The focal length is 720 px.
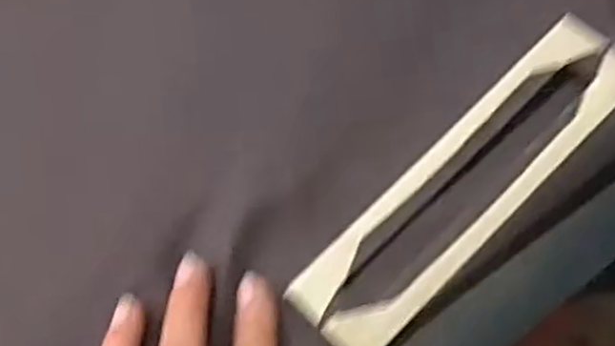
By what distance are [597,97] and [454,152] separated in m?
0.060

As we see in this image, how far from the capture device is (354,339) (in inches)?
10.29

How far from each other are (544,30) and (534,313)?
0.379 ft

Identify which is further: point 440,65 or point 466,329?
point 440,65

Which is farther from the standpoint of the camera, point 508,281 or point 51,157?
point 51,157

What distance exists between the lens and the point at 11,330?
280 millimetres

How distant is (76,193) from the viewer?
0.965 ft

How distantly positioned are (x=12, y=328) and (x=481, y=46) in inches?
8.49

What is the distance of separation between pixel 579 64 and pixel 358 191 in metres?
0.103

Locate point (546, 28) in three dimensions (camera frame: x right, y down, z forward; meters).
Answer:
(0.099, -0.060, 0.292)

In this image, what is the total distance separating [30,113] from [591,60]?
23.0 centimetres

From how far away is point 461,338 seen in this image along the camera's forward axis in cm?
26.5

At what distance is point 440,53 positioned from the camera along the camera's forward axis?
302mm

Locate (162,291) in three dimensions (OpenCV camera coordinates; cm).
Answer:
(-5.4, 4.4, 27.4)

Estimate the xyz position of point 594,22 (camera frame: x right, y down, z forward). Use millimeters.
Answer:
(117, -62, 287)

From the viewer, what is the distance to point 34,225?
11.50 inches

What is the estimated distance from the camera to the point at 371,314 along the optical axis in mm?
264

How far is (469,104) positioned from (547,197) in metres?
0.050

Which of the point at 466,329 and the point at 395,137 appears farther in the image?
the point at 395,137

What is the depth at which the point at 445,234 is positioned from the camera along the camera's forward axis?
27.4 cm

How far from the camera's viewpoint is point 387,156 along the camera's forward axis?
29.0 centimetres
